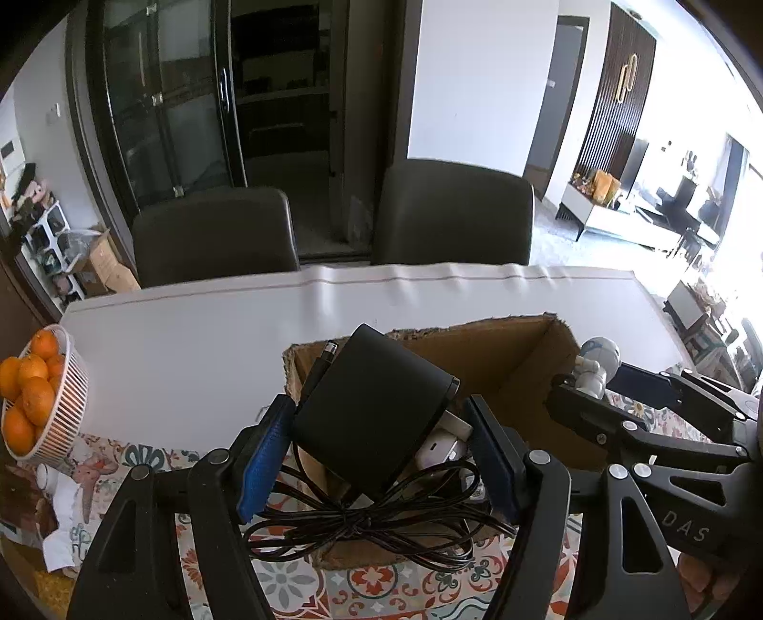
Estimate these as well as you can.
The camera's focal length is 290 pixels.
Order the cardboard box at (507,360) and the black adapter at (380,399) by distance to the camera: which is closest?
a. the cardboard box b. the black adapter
b
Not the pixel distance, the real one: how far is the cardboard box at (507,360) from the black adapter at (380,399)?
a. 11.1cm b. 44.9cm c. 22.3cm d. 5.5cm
c
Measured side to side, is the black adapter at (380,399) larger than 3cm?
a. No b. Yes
b
